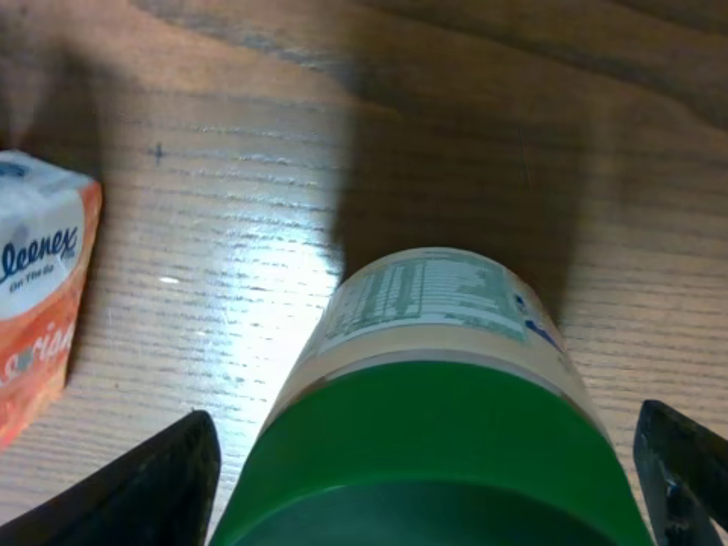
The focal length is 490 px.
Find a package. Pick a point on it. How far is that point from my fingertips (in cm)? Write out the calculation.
Where the fingertips would meet: at (416, 451), depth ≈ 9.5 cm
Package: at (18, 205), depth ≈ 10.3 cm
Ahead = object depth − fingertip depth = 10.3 − 9.5 = 0.8 cm
Right of the fingertips ≈ -8.4 cm
Down from the fingertips ≈ -4.9 cm
Total distance = √(ahead² + right² + down²) = √(0.8² + (-8.4)² + (-4.9)²) = 9.8 cm
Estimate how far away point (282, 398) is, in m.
0.08
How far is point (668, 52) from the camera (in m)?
0.11
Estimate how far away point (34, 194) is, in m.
0.11
